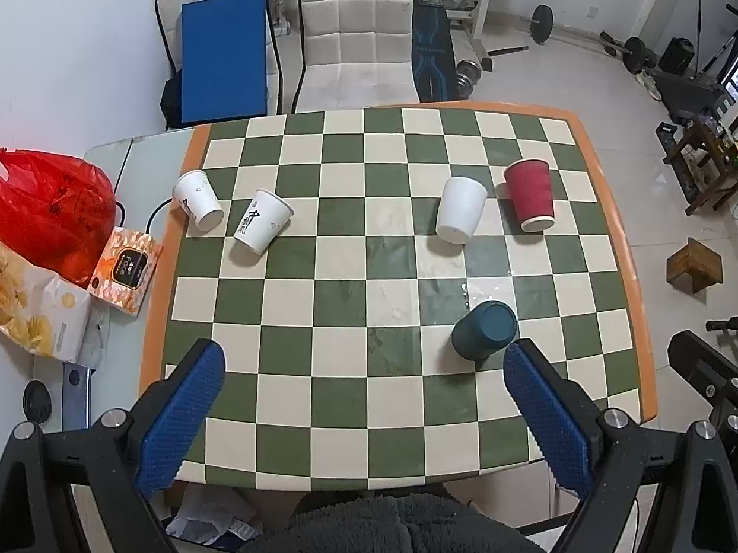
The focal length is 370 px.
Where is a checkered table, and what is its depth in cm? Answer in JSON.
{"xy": [395, 434], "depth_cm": 45.7}
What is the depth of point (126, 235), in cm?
53.8
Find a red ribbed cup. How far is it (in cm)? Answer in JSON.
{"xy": [529, 195], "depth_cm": 56.2}
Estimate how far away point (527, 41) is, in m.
2.10
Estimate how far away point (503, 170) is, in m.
0.66
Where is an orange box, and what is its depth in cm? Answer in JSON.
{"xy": [125, 271], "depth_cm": 50.8}
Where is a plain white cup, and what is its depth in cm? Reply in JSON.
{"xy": [460, 209], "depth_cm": 54.6}
